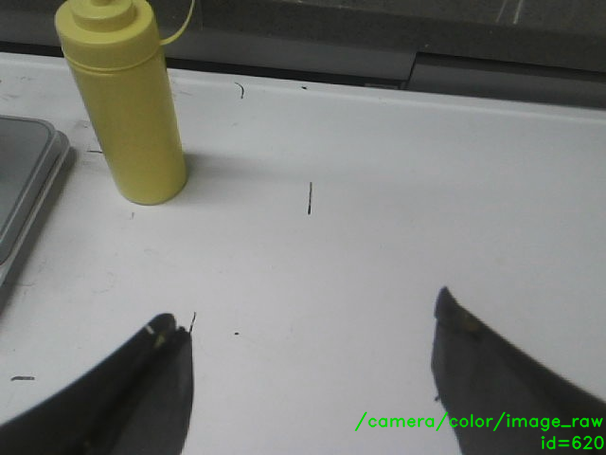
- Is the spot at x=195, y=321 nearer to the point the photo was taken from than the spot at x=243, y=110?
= Yes
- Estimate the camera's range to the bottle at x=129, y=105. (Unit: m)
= 0.318
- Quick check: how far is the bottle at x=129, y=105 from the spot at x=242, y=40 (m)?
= 0.223
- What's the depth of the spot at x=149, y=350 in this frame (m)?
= 0.091
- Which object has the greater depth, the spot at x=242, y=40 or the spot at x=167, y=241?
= spot at x=242, y=40
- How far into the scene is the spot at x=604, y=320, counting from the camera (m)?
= 0.379
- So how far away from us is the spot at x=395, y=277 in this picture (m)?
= 0.389
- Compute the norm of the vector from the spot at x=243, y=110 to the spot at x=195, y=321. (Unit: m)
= 0.237
